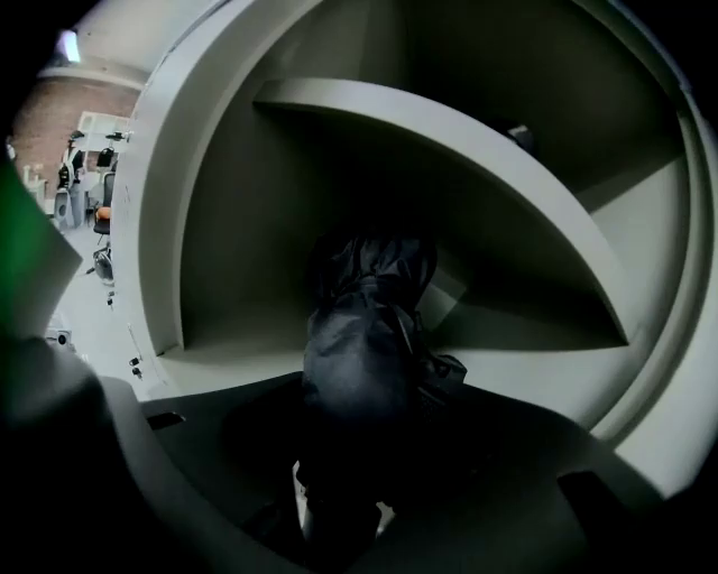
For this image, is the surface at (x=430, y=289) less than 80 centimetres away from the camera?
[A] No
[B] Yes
[B] Yes

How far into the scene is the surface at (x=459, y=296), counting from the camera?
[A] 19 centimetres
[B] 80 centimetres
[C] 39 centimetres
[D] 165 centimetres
[C] 39 centimetres

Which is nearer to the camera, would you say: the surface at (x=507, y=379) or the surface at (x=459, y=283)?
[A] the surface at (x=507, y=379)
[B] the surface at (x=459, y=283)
[A] the surface at (x=507, y=379)

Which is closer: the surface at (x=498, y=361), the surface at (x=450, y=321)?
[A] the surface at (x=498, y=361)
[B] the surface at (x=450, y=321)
[A] the surface at (x=498, y=361)

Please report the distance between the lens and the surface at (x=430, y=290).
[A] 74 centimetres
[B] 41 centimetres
[B] 41 centimetres

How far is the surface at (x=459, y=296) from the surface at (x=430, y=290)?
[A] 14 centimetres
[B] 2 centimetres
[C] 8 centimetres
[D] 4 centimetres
[C] 8 centimetres

